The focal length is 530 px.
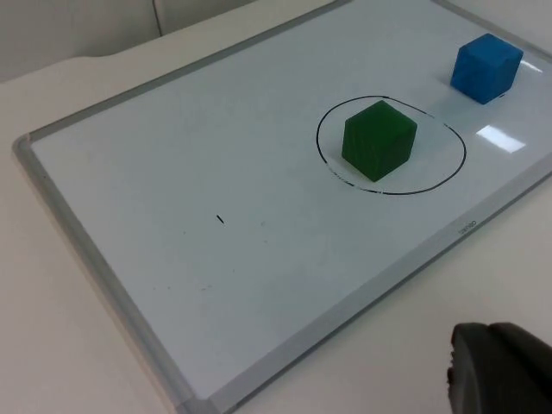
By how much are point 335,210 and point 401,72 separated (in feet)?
0.796

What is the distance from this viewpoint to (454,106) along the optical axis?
603mm

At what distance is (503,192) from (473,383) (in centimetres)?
45.6

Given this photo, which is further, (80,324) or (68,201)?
(68,201)

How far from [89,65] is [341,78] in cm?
32.2

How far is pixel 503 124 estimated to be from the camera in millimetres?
581

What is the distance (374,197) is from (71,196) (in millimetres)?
300

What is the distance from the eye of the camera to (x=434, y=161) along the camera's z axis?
0.545 metres

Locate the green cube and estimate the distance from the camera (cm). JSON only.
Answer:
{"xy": [379, 140], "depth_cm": 49.9}

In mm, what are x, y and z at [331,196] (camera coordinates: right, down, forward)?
(51, -20, 518)

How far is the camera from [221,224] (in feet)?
1.635

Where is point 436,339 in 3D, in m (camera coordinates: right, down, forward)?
(0.123, 0.097, 0.418)

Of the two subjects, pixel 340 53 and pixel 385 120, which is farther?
pixel 340 53

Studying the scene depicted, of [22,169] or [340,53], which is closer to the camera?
[22,169]

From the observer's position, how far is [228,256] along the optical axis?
0.474 metres

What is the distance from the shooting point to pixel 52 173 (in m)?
0.550

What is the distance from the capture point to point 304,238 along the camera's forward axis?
484mm

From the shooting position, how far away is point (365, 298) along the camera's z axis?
44.2 cm
